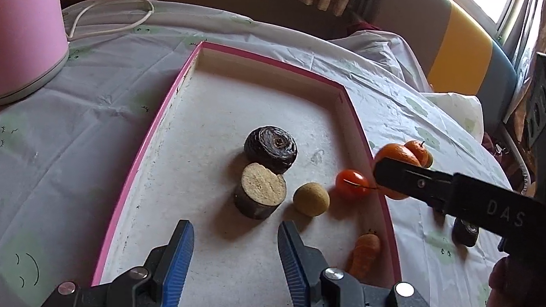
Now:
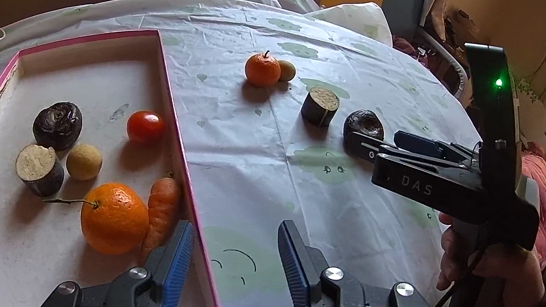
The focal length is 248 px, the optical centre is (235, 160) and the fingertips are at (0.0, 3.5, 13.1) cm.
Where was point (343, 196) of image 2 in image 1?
[447, 274]
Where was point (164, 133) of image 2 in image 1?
[366, 195]
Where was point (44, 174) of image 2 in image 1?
[278, 202]
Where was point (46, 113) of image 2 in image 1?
[265, 134]
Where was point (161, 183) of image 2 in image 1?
[373, 239]
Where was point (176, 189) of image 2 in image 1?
[379, 246]
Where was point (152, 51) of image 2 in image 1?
[334, 103]
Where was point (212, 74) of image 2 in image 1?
[377, 144]
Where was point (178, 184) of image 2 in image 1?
[380, 242]
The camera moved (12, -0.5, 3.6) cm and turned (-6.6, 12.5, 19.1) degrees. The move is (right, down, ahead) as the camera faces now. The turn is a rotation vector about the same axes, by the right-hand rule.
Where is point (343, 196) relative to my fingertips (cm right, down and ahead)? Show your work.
Same point in image 1: (447, 274)
Lens distortion: too large to triangulate
Depth by eye ≈ 19.1 cm
Right of the camera ≈ 9.0 cm
Down from the camera ≈ 3.0 cm
Offset = (right, down, depth) - fingertips = (9.0, 3.0, 19.1) - (0.0, 3.5, 13.1) = (9.0, -0.5, 6.0) cm
Would the fingertips close on that exact spot? no
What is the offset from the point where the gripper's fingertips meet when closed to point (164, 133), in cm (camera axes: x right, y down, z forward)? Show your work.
Same point in image 1: (366, 195)
Lens distortion: too large to triangulate
Depth by eye ≈ 17.5 cm
Right of the camera = (x - centre x) · depth / focal length = (164 - 235) · 17.5 / 248 = -5.0 cm
Down from the camera = (y - centre y) · depth / focal length = (133 - 160) · 17.5 / 248 = -1.9 cm
Offset = (right, down, depth) - fingertips = (-5.0, -1.9, 17.5) - (0.0, 3.5, 13.1) = (-5.0, -5.4, 4.4) cm
Would the fingertips close on that exact spot? no
